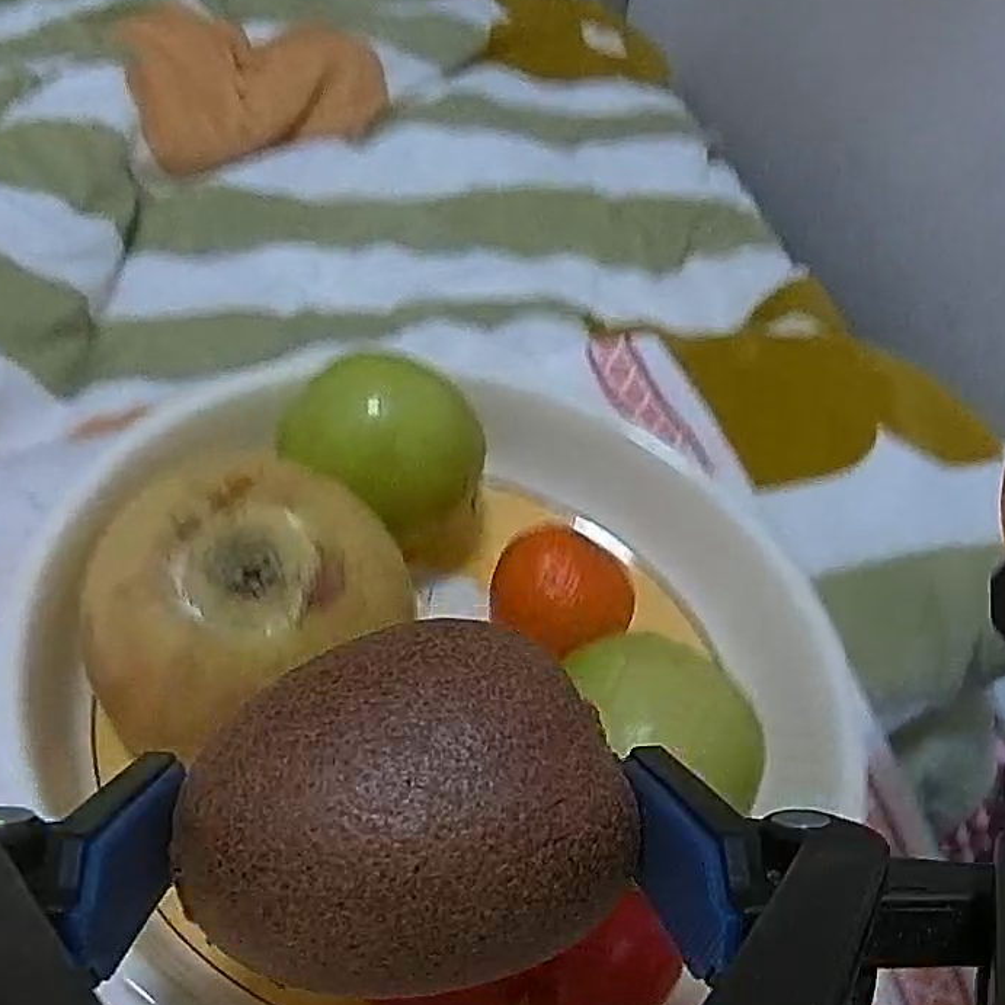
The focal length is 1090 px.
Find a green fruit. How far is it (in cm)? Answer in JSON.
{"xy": [383, 431], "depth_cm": 25.8}
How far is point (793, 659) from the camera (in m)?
0.267
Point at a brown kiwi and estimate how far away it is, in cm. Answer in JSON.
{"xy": [405, 809], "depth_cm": 12.6}
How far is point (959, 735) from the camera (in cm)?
58.8
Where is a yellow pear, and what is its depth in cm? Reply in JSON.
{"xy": [245, 598], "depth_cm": 20.8}
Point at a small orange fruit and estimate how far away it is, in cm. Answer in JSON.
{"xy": [560, 586], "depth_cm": 25.9}
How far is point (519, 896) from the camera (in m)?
0.126
